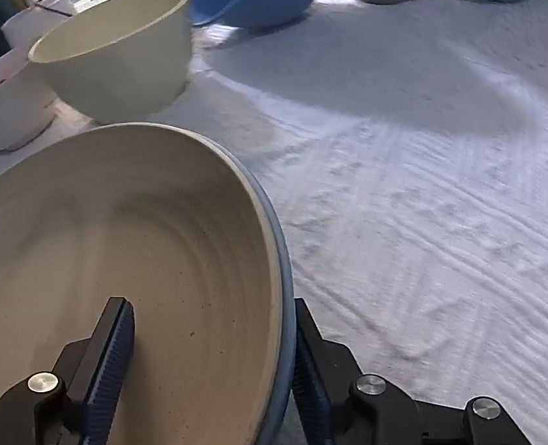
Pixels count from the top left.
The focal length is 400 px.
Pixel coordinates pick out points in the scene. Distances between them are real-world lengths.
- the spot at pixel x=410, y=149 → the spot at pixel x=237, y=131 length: 96 millimeters.
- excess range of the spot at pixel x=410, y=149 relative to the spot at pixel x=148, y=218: 32 millimeters.
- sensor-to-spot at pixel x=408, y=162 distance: 180 millimeters.
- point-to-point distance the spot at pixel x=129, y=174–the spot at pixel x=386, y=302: 115 millimeters.
